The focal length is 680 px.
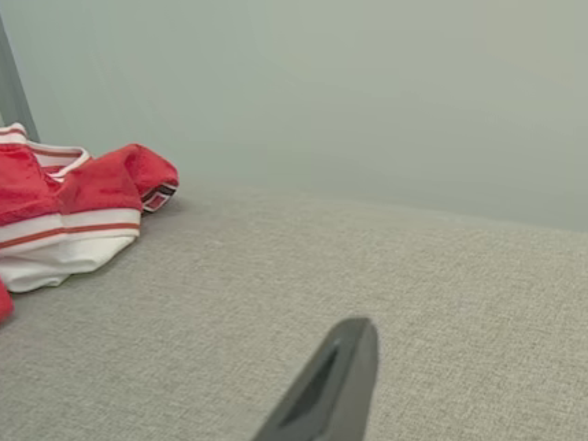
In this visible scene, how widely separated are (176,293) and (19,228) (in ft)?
0.29

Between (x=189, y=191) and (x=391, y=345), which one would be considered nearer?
(x=391, y=345)

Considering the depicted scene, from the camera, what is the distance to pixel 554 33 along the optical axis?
0.66m

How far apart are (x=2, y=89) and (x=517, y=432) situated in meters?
1.05

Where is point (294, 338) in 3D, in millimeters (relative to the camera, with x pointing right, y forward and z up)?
(1, 345, -59)

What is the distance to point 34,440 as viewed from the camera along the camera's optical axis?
0.31m

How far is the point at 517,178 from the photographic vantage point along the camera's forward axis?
0.74 metres

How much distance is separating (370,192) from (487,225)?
0.40 m

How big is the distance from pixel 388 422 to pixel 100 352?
158 mm

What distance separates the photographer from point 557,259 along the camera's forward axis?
0.39 m

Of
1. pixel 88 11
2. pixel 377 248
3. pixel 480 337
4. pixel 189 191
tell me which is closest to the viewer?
pixel 480 337

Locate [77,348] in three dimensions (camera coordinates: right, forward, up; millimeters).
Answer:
(-104, 371, -65)

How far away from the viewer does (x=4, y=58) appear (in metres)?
1.12

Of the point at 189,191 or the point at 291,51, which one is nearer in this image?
the point at 189,191

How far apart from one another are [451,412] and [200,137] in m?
0.75

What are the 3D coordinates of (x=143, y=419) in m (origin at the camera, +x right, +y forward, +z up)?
(-0.063, 0.311, -0.086)

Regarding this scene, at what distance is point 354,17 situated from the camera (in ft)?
2.56

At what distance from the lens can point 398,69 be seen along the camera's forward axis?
774 mm

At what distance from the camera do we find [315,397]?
0.298 ft

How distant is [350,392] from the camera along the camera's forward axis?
0.09 meters

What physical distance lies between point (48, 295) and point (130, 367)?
104 millimetres

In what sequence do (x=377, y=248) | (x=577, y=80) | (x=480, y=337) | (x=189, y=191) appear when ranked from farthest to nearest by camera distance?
(x=577, y=80), (x=189, y=191), (x=377, y=248), (x=480, y=337)

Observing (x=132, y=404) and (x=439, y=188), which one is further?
(x=439, y=188)
